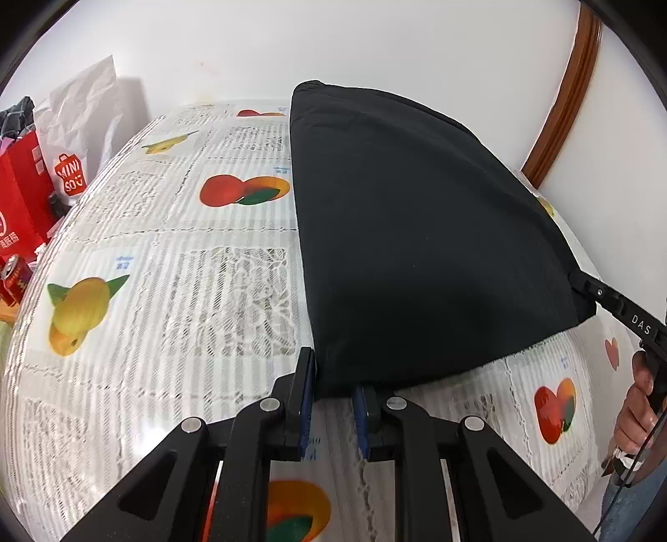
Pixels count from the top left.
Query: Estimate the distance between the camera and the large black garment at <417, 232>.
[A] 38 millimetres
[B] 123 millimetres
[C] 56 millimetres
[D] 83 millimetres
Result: [B]
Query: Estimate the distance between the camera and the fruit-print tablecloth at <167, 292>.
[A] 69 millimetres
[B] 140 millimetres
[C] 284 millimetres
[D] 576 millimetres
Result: [B]
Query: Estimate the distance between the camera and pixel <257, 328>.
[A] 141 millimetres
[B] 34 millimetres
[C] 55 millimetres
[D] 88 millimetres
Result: [A]
